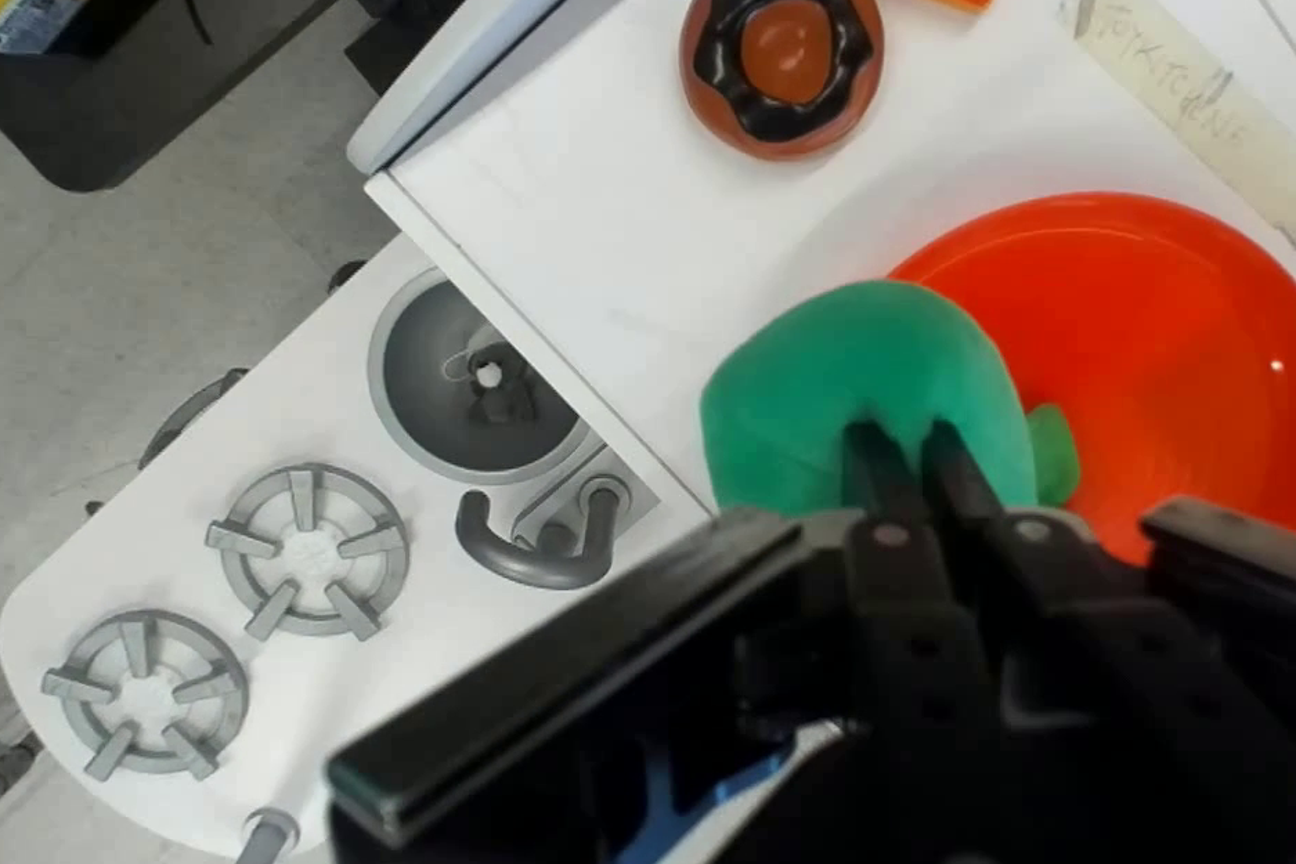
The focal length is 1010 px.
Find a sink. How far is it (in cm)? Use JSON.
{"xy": [470, 371], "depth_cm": 75.2}
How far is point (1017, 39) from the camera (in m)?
0.312
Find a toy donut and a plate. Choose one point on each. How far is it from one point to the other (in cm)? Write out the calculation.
Toy donut: at (780, 55), depth: about 28.7 cm
Plate: at (1213, 358), depth: about 33.7 cm
Difference across the image: about 16.9 cm
Depth difference = 33.7 - 28.7 = 5.0 cm
Total distance = sqrt(difference across the image^2 + depth difference^2) = sqrt(16.9^2 + 5.0^2) = 17.6 cm
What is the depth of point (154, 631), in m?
0.733
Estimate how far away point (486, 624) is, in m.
0.756
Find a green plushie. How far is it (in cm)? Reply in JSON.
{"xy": [837, 365], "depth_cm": 17.4}
